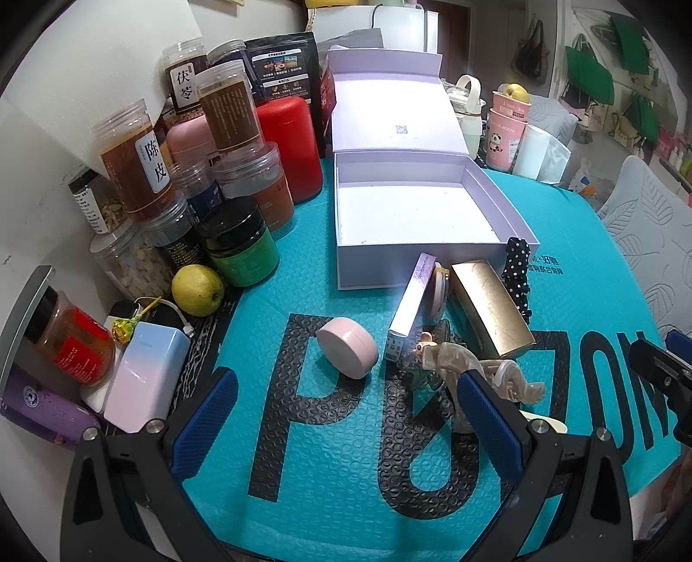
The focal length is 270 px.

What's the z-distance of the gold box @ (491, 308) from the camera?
approx. 20.8 cm
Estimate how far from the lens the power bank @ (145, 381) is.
approx. 18.6 cm
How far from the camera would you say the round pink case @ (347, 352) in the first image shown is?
approx. 18.8 cm
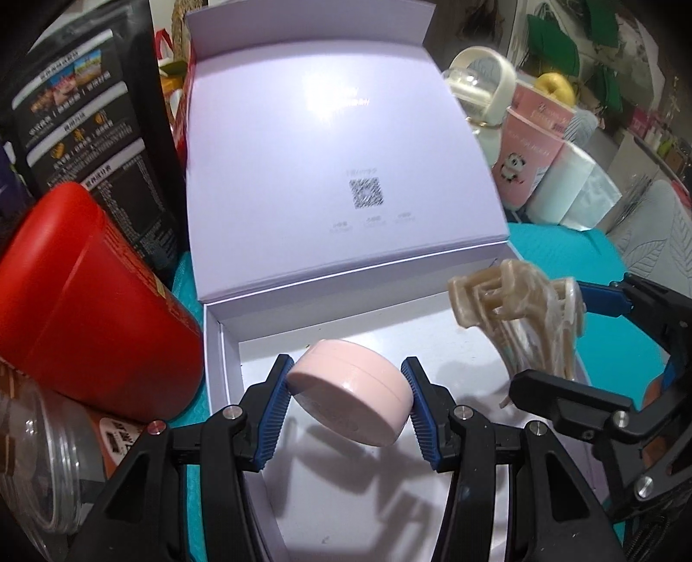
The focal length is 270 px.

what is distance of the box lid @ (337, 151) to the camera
approx. 15.5 cm
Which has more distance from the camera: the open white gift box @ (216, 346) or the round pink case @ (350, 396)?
the open white gift box
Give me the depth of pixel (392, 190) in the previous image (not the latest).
approx. 38.9 cm
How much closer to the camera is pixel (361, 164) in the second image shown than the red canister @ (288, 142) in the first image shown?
14.8 cm
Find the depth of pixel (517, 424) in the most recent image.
approx. 15.5 cm
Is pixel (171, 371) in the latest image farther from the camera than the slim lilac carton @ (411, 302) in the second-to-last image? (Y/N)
N
